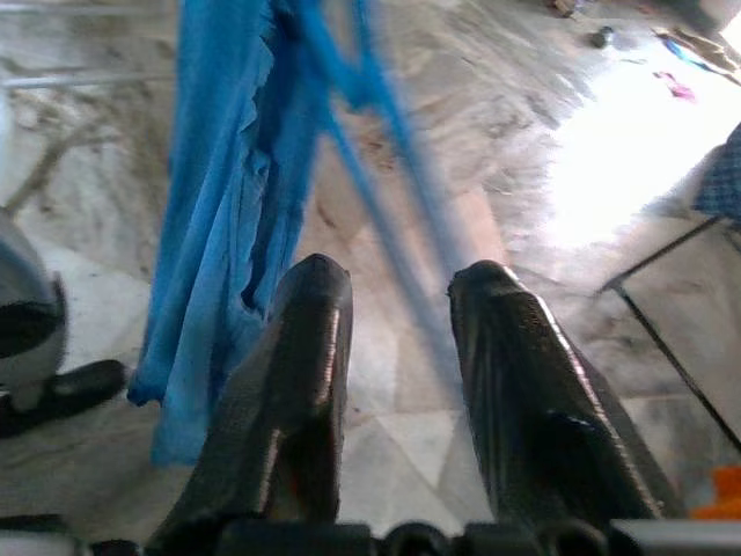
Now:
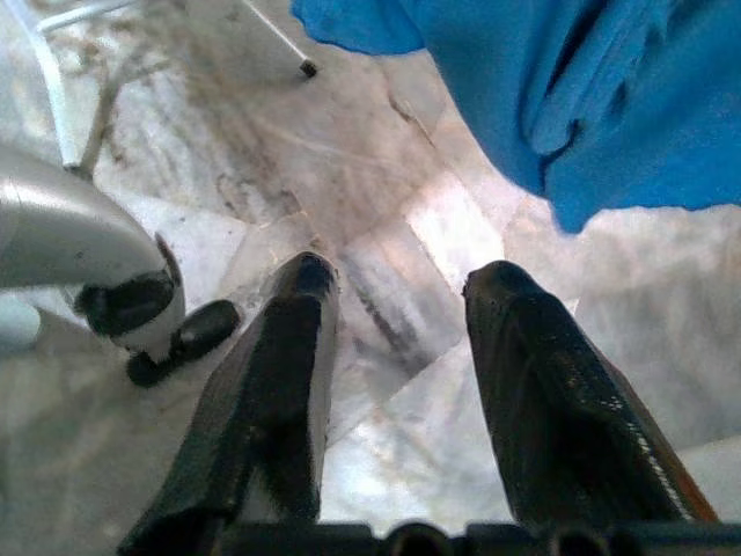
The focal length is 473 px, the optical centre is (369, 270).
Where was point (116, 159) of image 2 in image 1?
[44, 209]
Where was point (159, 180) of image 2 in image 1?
[81, 235]
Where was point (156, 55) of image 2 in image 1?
[112, 129]
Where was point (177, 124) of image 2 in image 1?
[114, 190]
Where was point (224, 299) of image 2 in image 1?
[113, 359]
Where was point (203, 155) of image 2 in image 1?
[131, 221]
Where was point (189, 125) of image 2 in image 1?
[125, 193]
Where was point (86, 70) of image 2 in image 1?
[40, 128]
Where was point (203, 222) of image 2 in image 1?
[113, 281]
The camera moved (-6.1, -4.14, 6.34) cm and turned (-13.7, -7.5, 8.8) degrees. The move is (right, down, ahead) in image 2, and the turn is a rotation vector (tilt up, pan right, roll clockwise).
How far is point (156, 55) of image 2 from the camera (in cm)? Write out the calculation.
Match in image 1: (112, 129)
Lens distortion: small
Without the rotation = (112, 129) rotated by (13.7, 7.5, -8.8) degrees = (140, 48)
Disparity in x = 140 - 156 = -16 px
Pixels from centre = 140 - 369 = -229 px
Depth = (focal length * move right - pixels from centre * move ahead) / disparity = (473 * (-6.1) - (-229) * 6.34) / (-16) = (-2885.3 - (-1451.86)) / (-16) = -1433.44 / (-16) = 89.6 cm
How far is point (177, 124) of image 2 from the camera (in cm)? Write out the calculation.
Match in image 1: (114, 190)
Lens distortion: small
Without the rotation = (114, 190) rotated by (13.7, 7.5, -8.8) degrees = (159, 112)
Disparity in x = 159 - 177 = -18 px
Pixels from centre = 159 - 369 = -210 px
Depth = (focal length * move right - pixels from centre * move ahead) / disparity = (473 * (-6.1) - (-210) * 6.34) / (-18) = (-2885.3 - (-1331.4)) / (-18) = -1553.9 / (-18) = 86.3 cm
